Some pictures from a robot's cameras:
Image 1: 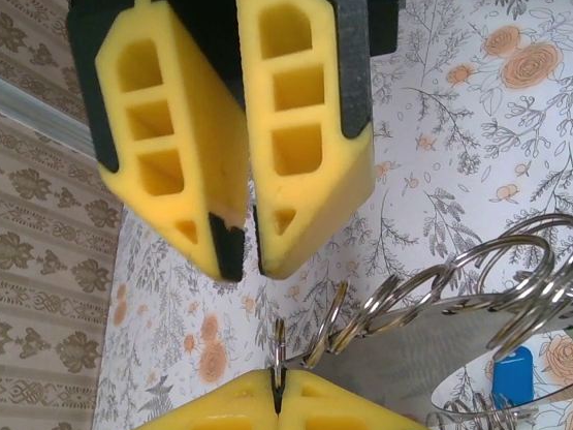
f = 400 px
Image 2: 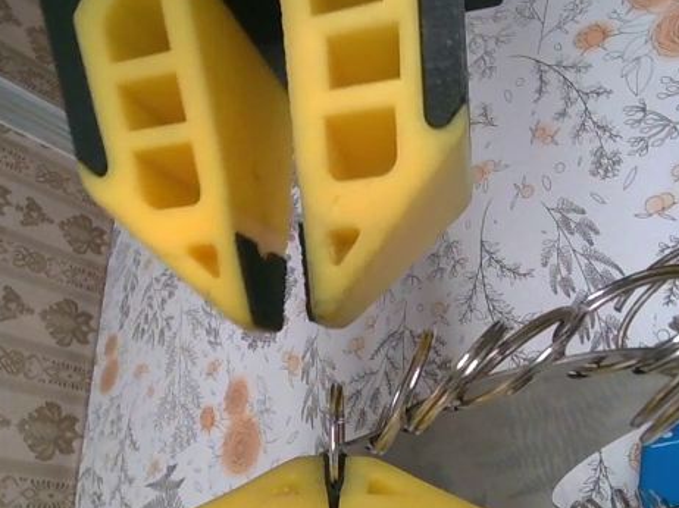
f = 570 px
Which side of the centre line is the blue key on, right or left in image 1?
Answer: Right
